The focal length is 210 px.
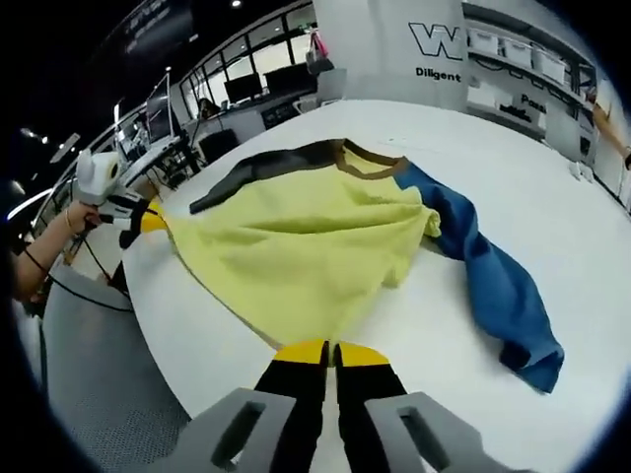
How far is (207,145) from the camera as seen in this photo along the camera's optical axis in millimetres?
2116

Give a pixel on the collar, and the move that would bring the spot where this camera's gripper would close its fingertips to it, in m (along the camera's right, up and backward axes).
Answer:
(370, 160), offset (0.066, 0.213, -0.222)

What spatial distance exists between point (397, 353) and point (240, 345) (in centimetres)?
14.5

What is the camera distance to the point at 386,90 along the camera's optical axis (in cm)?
83.2

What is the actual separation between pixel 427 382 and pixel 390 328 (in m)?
0.060

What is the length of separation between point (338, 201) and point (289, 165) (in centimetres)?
19.4

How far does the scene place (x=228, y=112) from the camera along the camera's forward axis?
1886mm

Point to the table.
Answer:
(552,187)

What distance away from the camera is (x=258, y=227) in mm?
255

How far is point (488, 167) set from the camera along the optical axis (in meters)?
0.319

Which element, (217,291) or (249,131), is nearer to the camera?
(217,291)

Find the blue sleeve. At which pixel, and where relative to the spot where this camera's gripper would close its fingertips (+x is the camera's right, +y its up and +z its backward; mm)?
(498,286), offset (146, 19, -14)

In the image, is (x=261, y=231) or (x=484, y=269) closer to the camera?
(x=484, y=269)

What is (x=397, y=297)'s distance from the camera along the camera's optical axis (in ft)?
0.605

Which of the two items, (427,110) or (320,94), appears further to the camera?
(320,94)

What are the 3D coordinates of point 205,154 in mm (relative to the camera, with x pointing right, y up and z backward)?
(-1601, 1219, -2193)

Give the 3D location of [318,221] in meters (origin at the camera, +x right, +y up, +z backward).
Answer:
(-0.010, 0.029, -0.233)

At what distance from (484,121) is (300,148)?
2.708 ft

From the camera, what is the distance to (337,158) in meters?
0.356

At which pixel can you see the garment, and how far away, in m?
(306, 241), 0.218 m

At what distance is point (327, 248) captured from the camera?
20.8 centimetres
